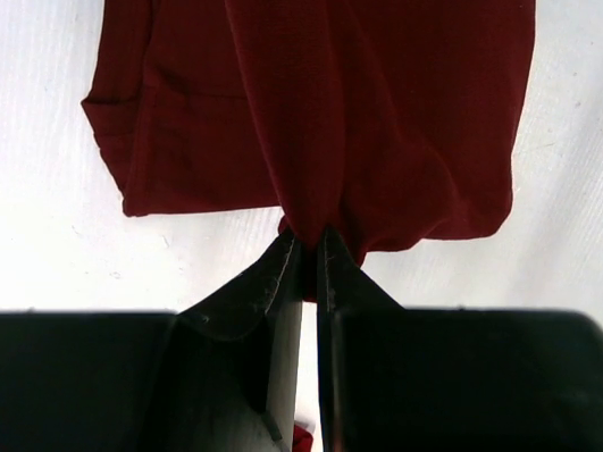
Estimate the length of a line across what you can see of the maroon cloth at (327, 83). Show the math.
True span ≈ 23.9 cm
Opposite edges: (93, 83), (526, 83)
Apparent span = 526 − 93 = 433 px
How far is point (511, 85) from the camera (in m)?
0.239
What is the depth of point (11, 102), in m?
0.255
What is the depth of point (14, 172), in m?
0.267
